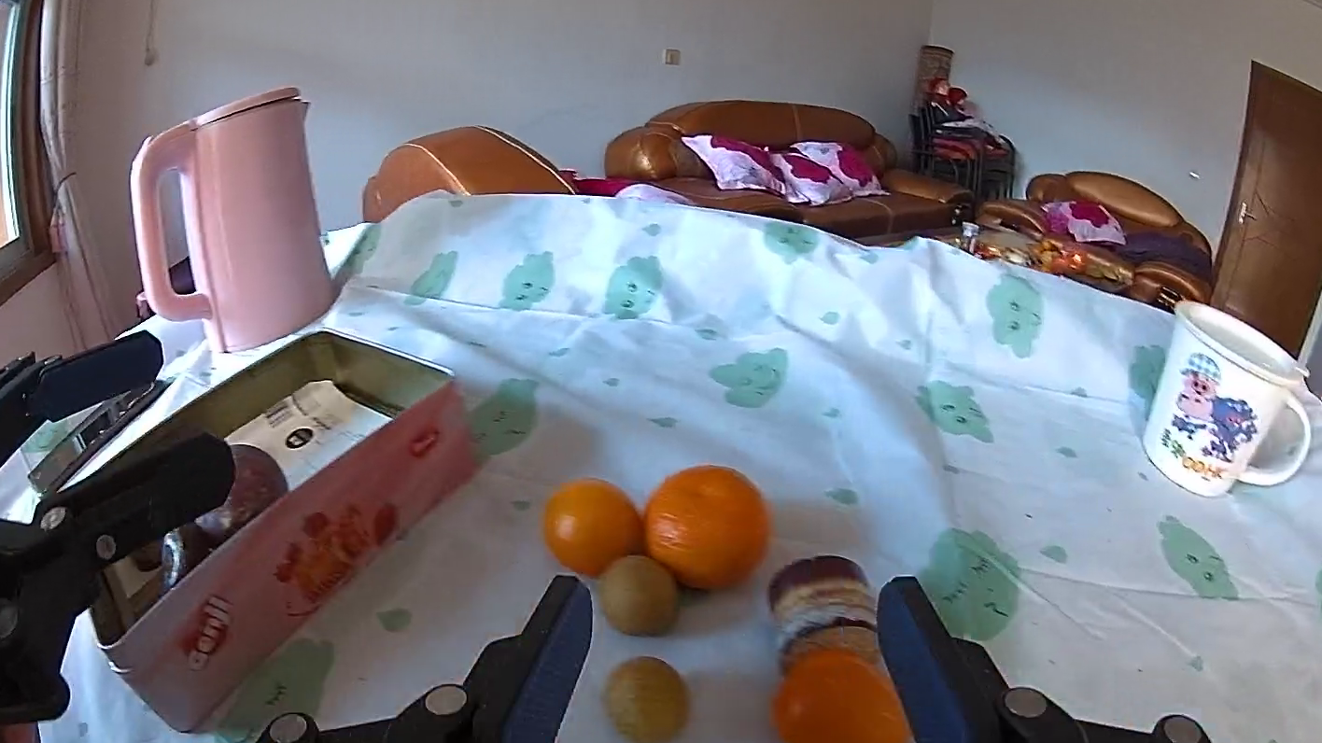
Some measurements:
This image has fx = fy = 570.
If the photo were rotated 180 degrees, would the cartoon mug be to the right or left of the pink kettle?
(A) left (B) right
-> A
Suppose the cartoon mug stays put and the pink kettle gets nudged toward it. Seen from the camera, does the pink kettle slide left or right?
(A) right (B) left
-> A
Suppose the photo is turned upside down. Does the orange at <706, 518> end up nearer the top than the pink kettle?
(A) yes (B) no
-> A
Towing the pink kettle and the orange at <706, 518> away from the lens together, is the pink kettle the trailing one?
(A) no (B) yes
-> A
